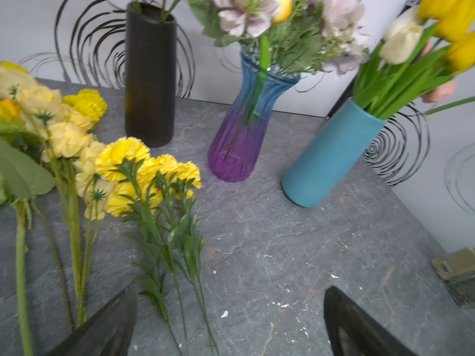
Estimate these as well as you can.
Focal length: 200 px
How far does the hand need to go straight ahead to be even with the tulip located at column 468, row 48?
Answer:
Approx. 22.3cm.
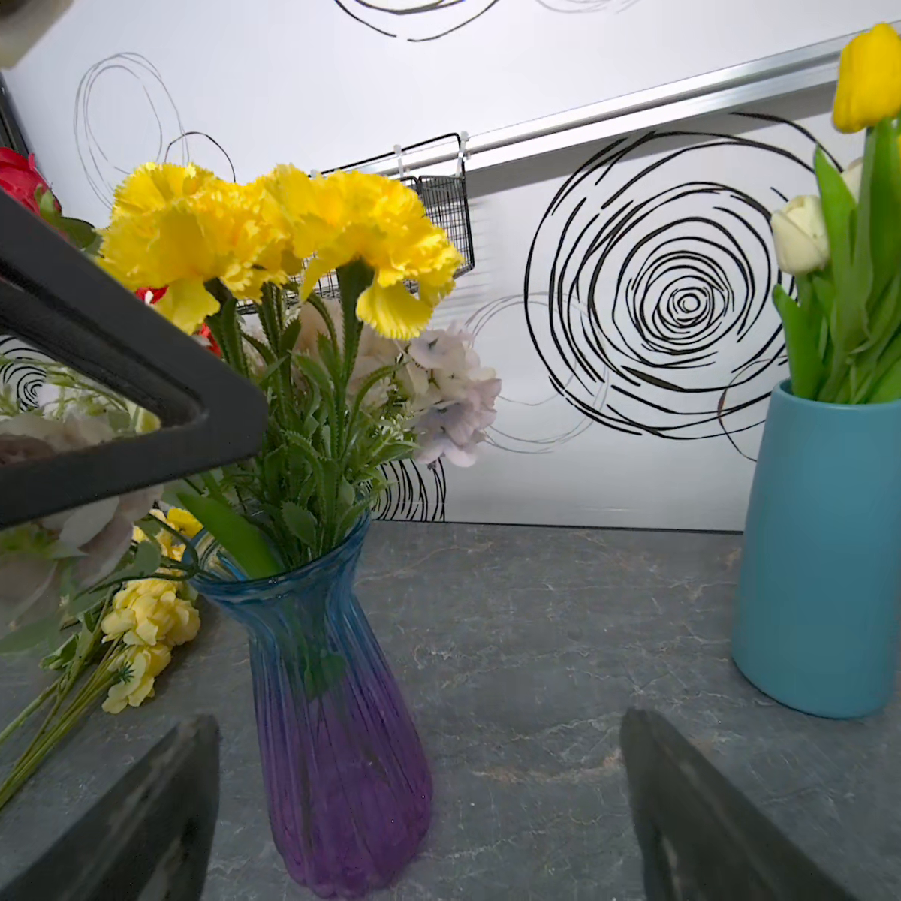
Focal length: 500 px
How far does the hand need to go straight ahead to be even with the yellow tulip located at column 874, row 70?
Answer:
Approx. 24.7cm.
